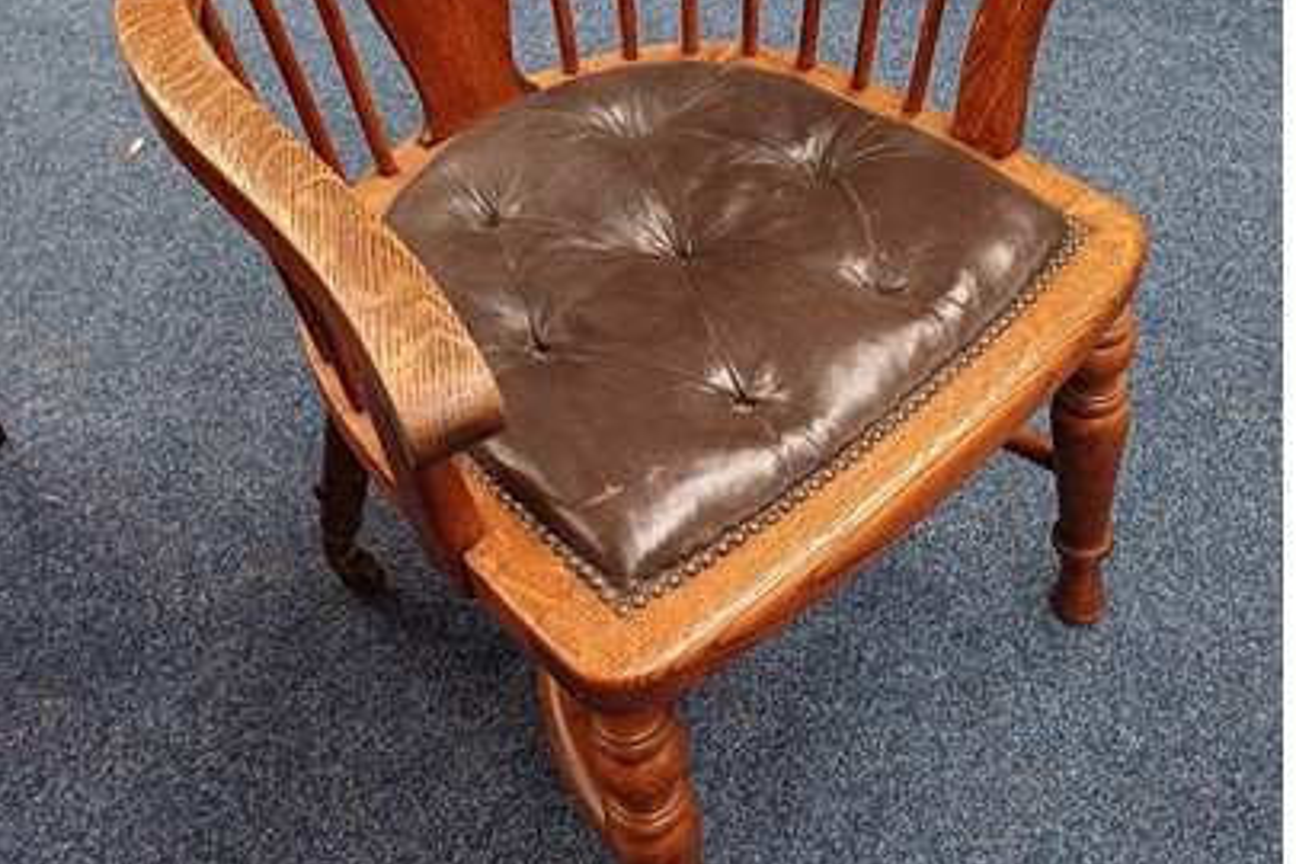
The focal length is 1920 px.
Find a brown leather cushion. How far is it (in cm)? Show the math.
Pixel: (708, 299)
Endpoints: (484, 350), (1060, 216)
Span in pixels = sqrt((1060 - 484)**2 + (350 - 216)**2) = 591 px
True span ~ 42.7 cm
Distance from the camera = focal length * true span / span in pixels = 1920 * 42.7 / 591 = 138.7 cm
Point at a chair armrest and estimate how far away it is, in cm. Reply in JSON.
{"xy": [318, 244], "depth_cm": 109.8}
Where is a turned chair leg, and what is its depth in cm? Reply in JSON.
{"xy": [648, 843], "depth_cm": 129.8}
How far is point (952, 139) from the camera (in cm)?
148.9
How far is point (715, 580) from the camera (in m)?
1.233
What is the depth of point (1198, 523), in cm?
179.9
